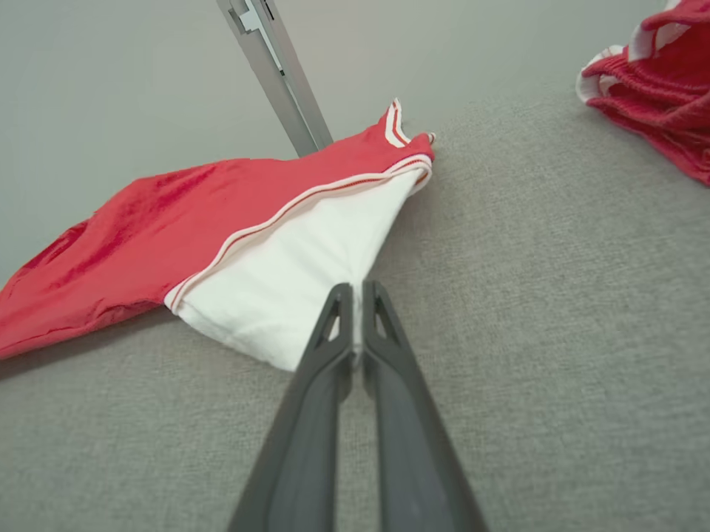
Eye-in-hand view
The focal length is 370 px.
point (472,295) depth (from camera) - 16 cm
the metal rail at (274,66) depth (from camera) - 59 cm
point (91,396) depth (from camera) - 21 cm
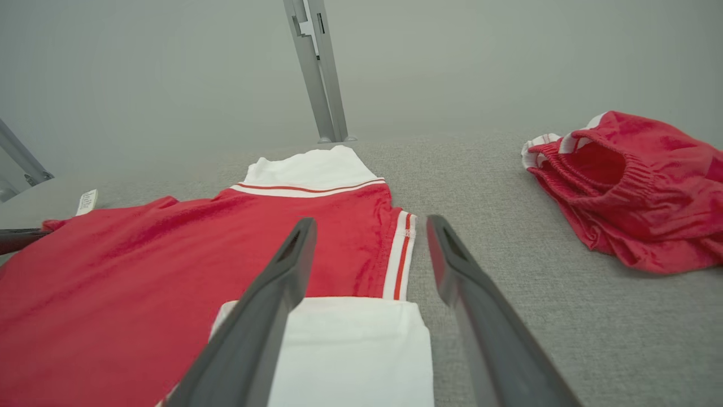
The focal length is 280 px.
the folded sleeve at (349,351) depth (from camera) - 16 cm
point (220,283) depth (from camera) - 21 cm
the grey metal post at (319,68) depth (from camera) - 61 cm
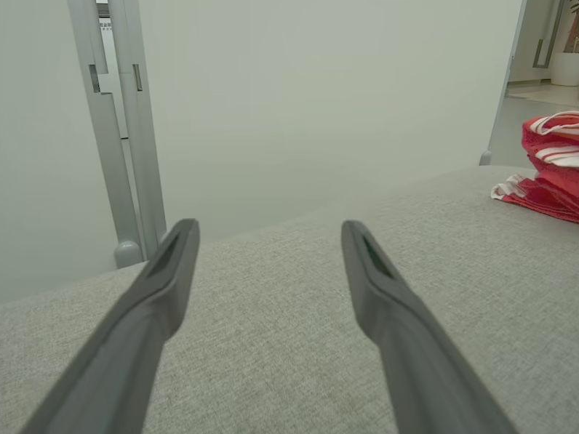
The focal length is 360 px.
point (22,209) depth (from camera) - 44 cm
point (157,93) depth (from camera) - 49 cm
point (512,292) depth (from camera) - 24 cm
